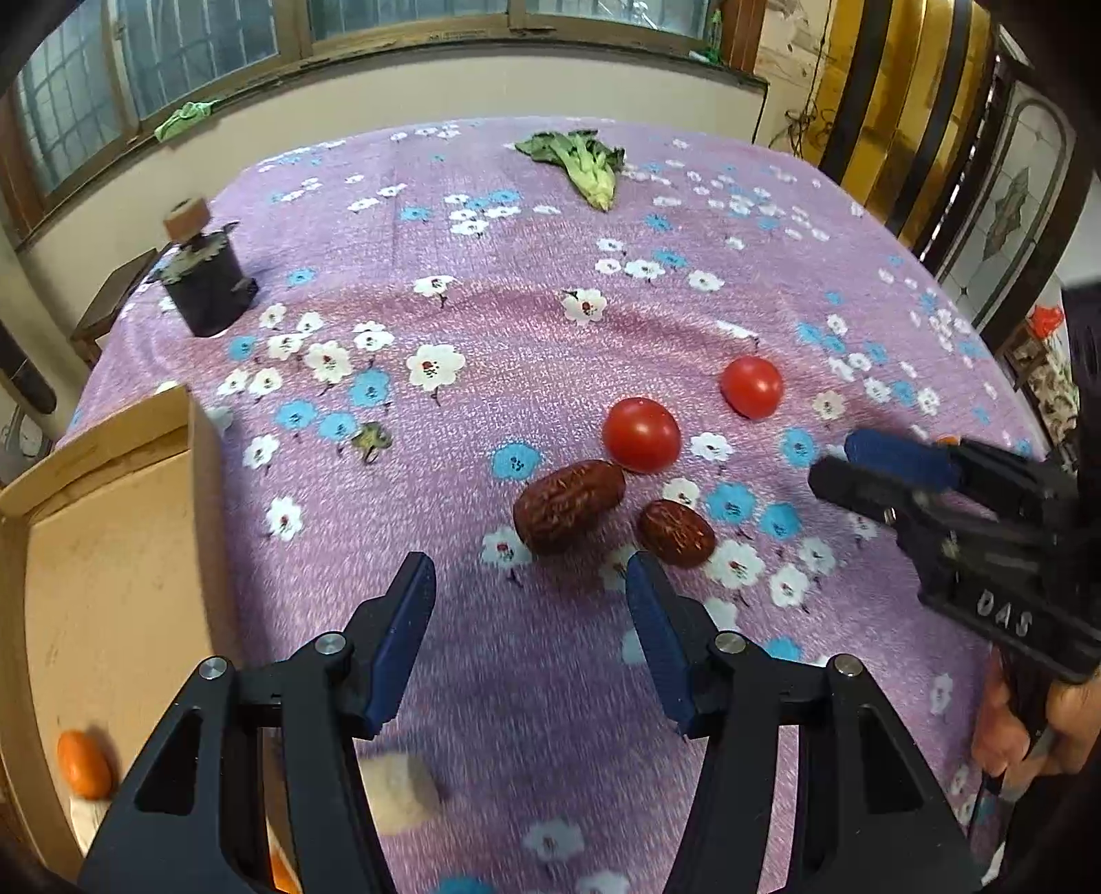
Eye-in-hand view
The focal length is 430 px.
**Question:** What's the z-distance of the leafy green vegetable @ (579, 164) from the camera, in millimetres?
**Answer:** 318

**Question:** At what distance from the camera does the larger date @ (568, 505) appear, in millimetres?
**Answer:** 145

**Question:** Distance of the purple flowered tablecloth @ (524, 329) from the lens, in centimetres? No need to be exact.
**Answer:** 21

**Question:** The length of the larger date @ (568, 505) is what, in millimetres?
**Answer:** 45

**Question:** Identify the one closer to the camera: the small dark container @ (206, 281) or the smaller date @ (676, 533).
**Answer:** smaller date

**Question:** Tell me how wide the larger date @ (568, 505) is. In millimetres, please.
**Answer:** 25

